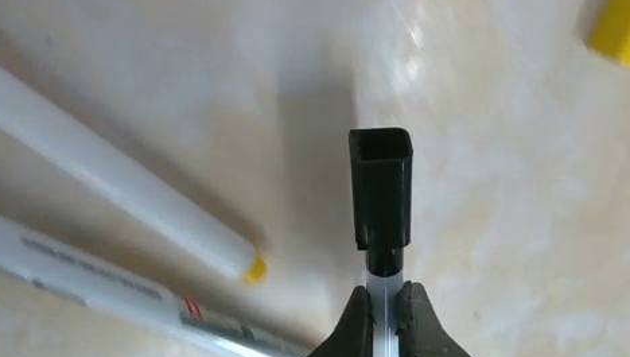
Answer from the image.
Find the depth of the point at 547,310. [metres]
~0.186 metres.

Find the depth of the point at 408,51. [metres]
~0.130 metres.

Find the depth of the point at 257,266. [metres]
~0.142 metres.

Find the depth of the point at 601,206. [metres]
~0.168 metres.

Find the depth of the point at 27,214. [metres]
~0.130 metres.

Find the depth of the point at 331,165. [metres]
~0.140 metres.

